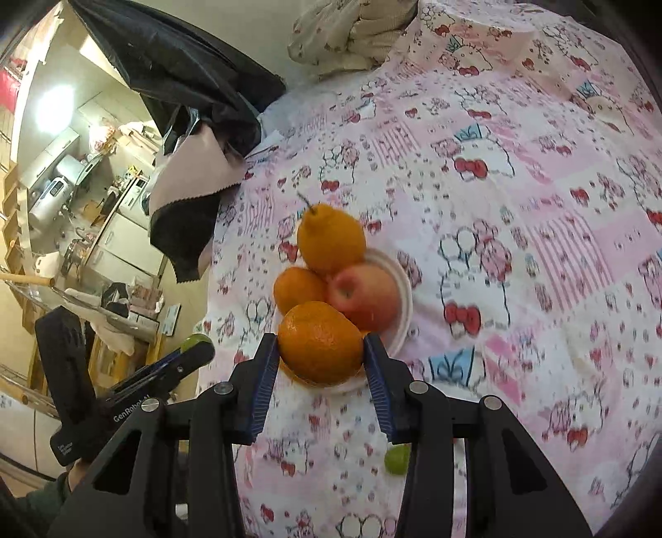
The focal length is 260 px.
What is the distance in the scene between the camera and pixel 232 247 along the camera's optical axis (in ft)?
1.824

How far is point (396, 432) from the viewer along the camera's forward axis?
6.3 cm

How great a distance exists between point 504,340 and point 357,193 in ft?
1.077

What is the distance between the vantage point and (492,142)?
28.4 cm

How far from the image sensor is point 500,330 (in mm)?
206

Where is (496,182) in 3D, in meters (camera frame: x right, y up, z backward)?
(0.232, 0.122, -0.262)

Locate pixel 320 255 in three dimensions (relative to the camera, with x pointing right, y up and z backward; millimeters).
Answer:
(0, 22, -291)

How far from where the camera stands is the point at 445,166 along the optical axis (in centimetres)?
32.4

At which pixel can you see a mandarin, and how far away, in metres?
[320, 341], 0.105 metres

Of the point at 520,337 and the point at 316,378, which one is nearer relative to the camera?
the point at 316,378

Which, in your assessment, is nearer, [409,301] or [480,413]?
[480,413]

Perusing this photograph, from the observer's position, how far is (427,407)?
0.219 feet

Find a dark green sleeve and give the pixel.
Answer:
(37,507)

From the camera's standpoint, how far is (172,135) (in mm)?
846

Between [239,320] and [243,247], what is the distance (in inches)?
6.66

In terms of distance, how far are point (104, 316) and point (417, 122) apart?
67.13 inches

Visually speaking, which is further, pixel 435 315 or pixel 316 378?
pixel 435 315

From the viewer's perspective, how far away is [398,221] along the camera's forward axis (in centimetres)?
34.4

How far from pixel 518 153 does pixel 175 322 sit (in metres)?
2.028
